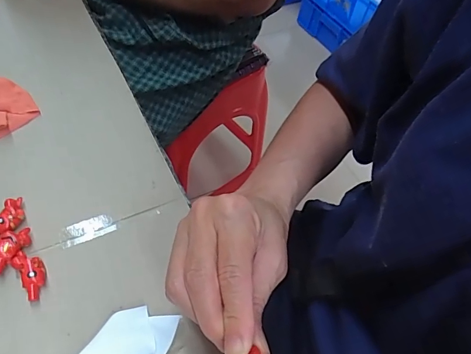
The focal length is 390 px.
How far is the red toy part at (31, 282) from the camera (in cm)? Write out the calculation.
Opposite edges: (30, 257), (37, 300)
Physical size ≈ 3.2 cm
Size in the image = sqrt((37 - 30)^2 + (300 - 257)^2) = 44 px
Distance from the camera = focal length * physical size / size in the image = 390 * 3.2 / 44 = 28.4 cm
